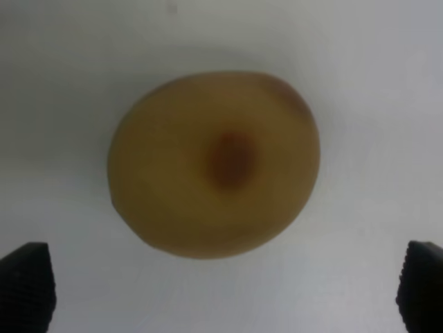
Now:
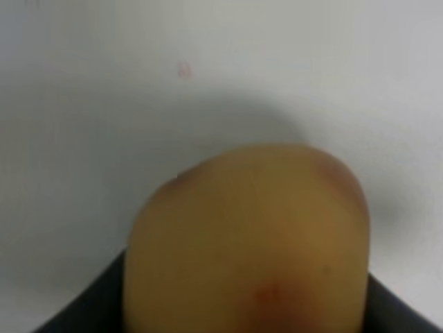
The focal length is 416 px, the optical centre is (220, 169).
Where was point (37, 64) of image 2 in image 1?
[65, 14]
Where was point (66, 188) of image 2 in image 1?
[86, 112]
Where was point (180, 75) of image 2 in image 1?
[176, 28]
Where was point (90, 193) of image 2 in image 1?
[104, 118]
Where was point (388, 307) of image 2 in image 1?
on the gripper
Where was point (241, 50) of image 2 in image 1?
[223, 11]
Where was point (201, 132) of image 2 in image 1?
[191, 73]
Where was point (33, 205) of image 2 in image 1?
[60, 124]
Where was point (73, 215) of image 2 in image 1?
[91, 134]
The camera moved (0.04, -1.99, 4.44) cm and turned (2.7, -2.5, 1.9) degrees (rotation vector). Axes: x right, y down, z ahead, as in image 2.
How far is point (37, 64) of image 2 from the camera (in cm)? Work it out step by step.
In image 1: (65, 14)
Lens distortion: small
With the camera's turn undone = (65, 14) rotated by (-2.7, 2.5, -1.9) degrees = (83, 43)
Disparity in x = 83 - 37 = 46 px
Pixels from centre = 83 - 220 = -137 px
Depth = (focal length * move right - pixels from centre * move ahead) / disparity = (416 * 0.04 - (-137) * 4.44) / 46 = (16.64 - (-608.28)) / 46 = 624.92 / 46 = 13.6 cm
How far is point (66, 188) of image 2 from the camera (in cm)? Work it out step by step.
In image 1: (86, 112)
Lens distortion: small
With the camera's turn undone = (86, 112) rotated by (-2.7, 2.5, -1.9) degrees = (105, 137)
Disparity in y = 137 - 188 = -51 px
Pixels from centre = 137 - 169 = -32 px
Depth = (focal length * move down - pixels from centre * move ahead) / disparity = (416 * (-1.99) - (-32) * 4.44) / (-51) = (-827.84 - (-142.08)) / (-51) = -685.76 / (-51) = 13.4 cm
